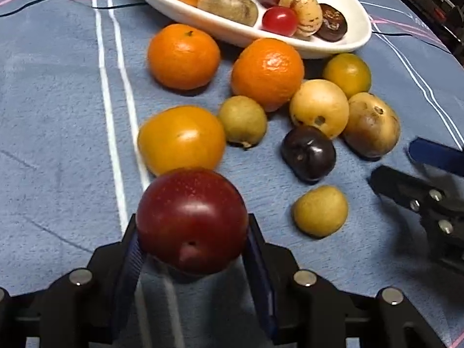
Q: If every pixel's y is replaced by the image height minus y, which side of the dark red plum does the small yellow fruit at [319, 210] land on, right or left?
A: right
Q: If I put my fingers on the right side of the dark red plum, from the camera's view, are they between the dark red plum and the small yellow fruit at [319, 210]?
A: yes
